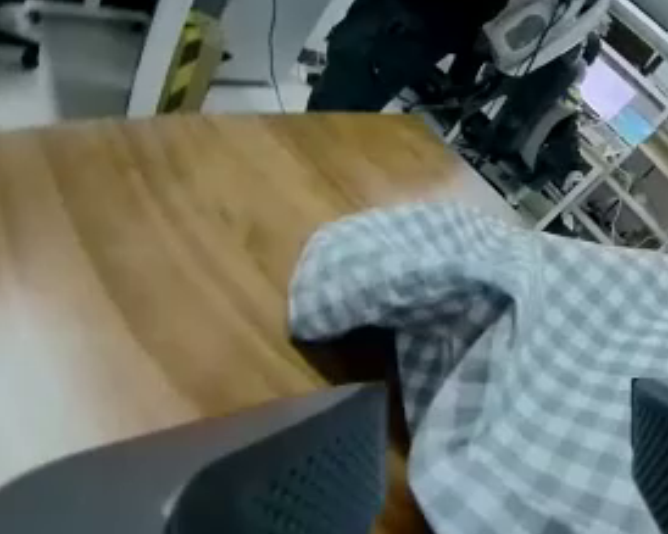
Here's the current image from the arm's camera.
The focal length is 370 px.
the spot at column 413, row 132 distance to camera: 46.8 cm
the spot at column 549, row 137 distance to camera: 164.4 cm
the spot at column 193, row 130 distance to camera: 28.6 cm
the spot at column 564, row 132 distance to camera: 160.6 cm
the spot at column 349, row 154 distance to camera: 36.4 cm
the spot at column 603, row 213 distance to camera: 259.1 cm
